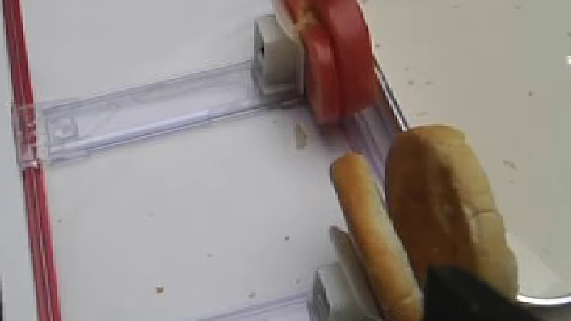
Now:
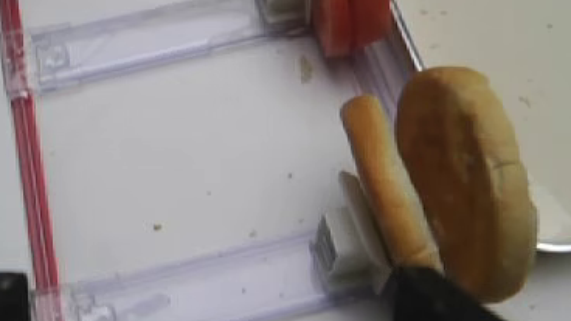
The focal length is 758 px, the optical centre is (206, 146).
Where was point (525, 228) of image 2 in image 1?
[503, 273]
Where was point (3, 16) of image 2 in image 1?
[16, 92]
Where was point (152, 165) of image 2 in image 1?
[155, 229]
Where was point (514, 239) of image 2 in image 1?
[495, 285]
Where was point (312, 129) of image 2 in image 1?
[308, 193]
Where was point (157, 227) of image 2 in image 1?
[159, 289]
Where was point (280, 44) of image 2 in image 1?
[275, 114]
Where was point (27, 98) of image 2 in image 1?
[37, 168]
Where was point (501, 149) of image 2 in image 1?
[478, 198]
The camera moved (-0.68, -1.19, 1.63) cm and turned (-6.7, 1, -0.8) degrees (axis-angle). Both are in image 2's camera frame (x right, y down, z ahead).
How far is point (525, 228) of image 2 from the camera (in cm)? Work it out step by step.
Same point in image 1: (503, 273)
Lens distortion: small
With the camera's turn undone = (503, 273) rotated by (6.7, -1, 0.8) degrees = (483, 187)
Parallax in x = 483 - 525 = -42 px
Pixels from centre = 483 - 206 = 277 px
Depth = (focal length × move right - pixels from centre × move ahead) / parallax = (758 × (-0.68) - 277 × 1.63) / (-42) = (-515.44 - 451.51) / (-42) = -966.95 / (-42) = 23.0 cm
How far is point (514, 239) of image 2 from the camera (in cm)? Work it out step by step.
Same point in image 1: (495, 285)
Lens distortion: small
With the camera's turn undone = (495, 285) rotated by (6.7, -1, 0.8) degrees = (475, 198)
Parallax in y = 198 - 239 = -41 px
Pixels from centre = 198 - 146 = 52 px
Depth = (focal length × move down - pixels from centre × move ahead) / parallax = (758 × (-1.19) - 52 × 1.63) / (-41) = (-902.02 - 84.76) / (-41) = -986.78 / (-41) = 24.1 cm
